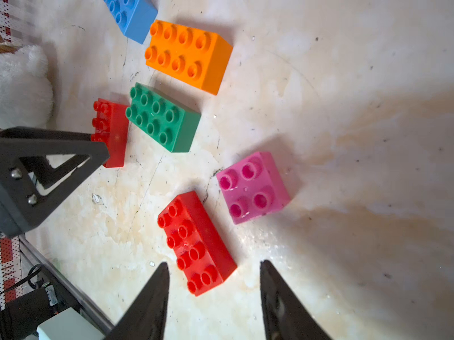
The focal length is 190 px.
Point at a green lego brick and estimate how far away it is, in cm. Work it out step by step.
Position in the image: (170, 123)
Opposite edges: (151, 137), (170, 100)
Size in the image = sqrt((170 - 151)^2 + (137 - 100)^2) = 42 px
Physical size: about 3.0 cm
Distance from the camera = focal length * physical size / size in the image = 190 * 3.0 / 42 = 13.6 cm
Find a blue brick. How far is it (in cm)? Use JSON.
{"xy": [134, 13], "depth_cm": 16.5}
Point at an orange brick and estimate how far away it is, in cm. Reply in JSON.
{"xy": [189, 53], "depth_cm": 13.2}
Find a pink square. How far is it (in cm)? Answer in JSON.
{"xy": [251, 184], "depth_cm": 11.0}
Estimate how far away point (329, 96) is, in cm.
10.3
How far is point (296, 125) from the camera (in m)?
0.113
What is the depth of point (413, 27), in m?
0.084
